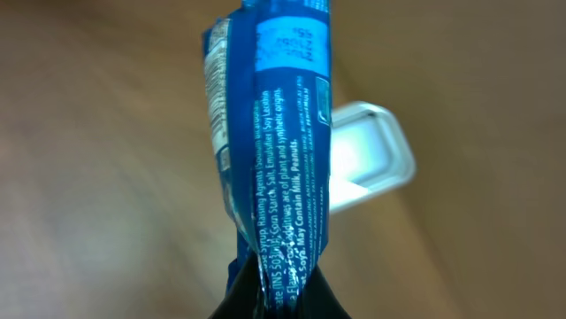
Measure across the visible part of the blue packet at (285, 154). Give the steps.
Real span ≈ 3.3 cm
Endpoints: (216, 156), (329, 154)
Span in pixels = √((329 - 216)² + (156 - 154)²) = 113 px
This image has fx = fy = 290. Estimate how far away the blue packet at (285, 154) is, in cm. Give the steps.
Depth = focal length × real span / span in pixels = 290 × 3.3 / 113 = 8.5 cm
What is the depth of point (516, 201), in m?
0.287
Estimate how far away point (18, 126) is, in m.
0.263
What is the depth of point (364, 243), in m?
0.363
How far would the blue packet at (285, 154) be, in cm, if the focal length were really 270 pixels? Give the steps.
Depth = focal length × real span / span in pixels = 270 × 3.3 / 113 = 7.9 cm
